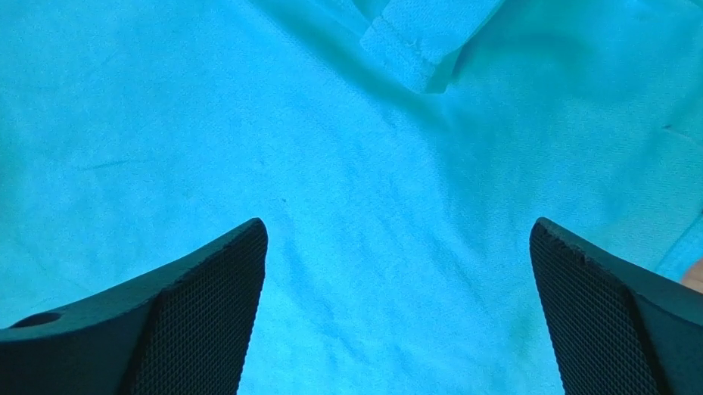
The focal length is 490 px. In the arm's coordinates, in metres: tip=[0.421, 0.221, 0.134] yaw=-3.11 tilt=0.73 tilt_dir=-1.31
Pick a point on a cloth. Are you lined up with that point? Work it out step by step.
Cloth: pixel (394, 72)
Going straight down, the gripper lands at: (448, 162)
Gap right in the picture ≈ -0.027 m
Gap up in the picture ≈ 0.047 m
Picture right, in the arm's axes = (cos(yaw), sin(yaw)) = (cos(-3.11), sin(-3.11)) = (-1.000, -0.032)
Picture up, in the arm's axes = (-sin(yaw), cos(yaw)) = (0.032, -1.000)
Move = gap right × picture right + gap up × picture up = -0.027 × (-1.000, -0.032) + 0.047 × (0.032, -1.000) = (0.029, -0.046) m
Goal = tip + move = (0.421, 0.221) + (0.029, -0.046) = (0.450, 0.175) m
Distance to move = √(0.029² + (-0.046)²) = 0.054 m
Lined up (within 0.02 m)? 0.054 ≥ 0.02, so no
